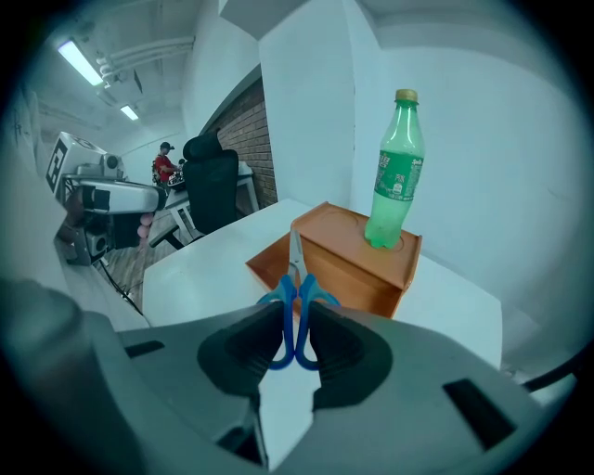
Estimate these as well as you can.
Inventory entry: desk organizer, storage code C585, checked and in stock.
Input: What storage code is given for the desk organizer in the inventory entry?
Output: The storage code given is C585.
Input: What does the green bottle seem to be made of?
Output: The green bottle seems to be made of plastic.
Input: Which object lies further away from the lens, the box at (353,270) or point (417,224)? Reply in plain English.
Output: Point (417,224) is the more distant one.
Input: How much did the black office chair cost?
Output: Can't tell from the photo
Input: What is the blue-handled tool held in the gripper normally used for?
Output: Cutting things such as paper
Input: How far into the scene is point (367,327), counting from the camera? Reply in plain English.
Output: Depth: 5.5 cm.
